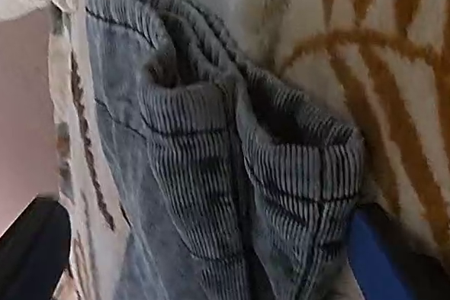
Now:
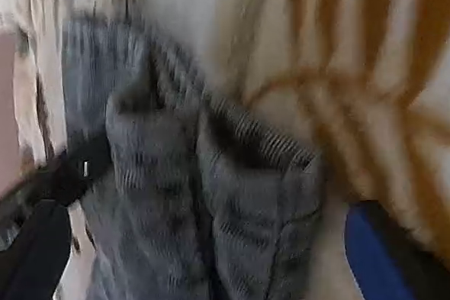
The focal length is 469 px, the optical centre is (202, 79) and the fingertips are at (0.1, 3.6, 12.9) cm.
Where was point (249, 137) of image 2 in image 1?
[288, 106]
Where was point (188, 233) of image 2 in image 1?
[225, 210]
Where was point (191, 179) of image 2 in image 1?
[229, 153]
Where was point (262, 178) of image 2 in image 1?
[301, 151]
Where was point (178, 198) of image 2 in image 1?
[215, 173]
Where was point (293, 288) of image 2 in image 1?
[331, 269]
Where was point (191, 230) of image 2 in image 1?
[228, 206]
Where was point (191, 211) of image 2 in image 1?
[230, 187]
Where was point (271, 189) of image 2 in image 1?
[310, 164]
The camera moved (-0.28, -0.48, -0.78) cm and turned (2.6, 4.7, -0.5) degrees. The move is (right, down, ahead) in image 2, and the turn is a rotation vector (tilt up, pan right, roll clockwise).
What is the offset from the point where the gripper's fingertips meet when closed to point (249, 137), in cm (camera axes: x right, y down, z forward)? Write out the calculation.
Same point in image 1: (288, 106)
Lens distortion: small
Without the rotation = (288, 106) rotated by (-2.6, -4.7, 0.5) degrees = (249, 128)
Parallax in y = 128 - 137 = -9 px, too small to triangulate
Depth: about 15.0 cm
Right of the camera = (x - centre x) * depth / focal length = (249 - 202) * 15.0 / 469 = 1.5 cm
Down from the camera = (y - centre y) * depth / focal length = (137 - 79) * 15.0 / 469 = 1.9 cm
From the fingertips = (right, down, depth) - fingertips = (1.5, 1.9, 15.0) - (0.1, 3.6, 12.9) = (1.4, -1.7, 2.1) cm
Is that point where the fingertips would close? no
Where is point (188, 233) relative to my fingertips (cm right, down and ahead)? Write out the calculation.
Same point in image 1: (225, 210)
Lens distortion: too large to triangulate
Depth: about 16.1 cm
Right of the camera: about -0.5 cm
Down from the camera: about 5.5 cm
From the fingertips = (right, down, depth) - fingertips = (-0.5, 5.5, 16.1) - (0.1, 3.6, 12.9) = (-0.6, 1.9, 3.2) cm
Is that point where the fingertips would close? no
